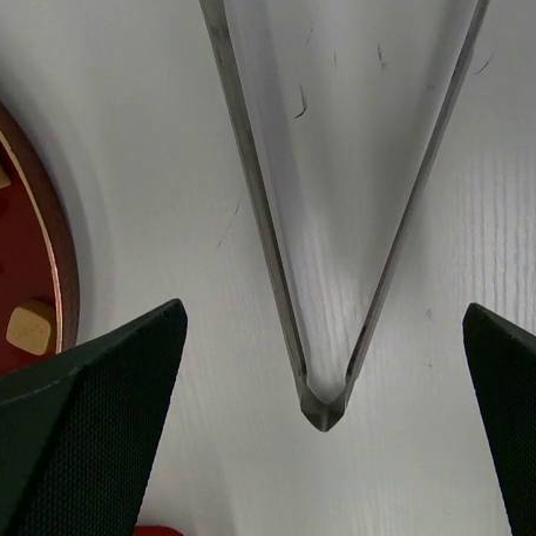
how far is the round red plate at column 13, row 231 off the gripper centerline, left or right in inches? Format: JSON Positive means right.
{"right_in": -6.6}
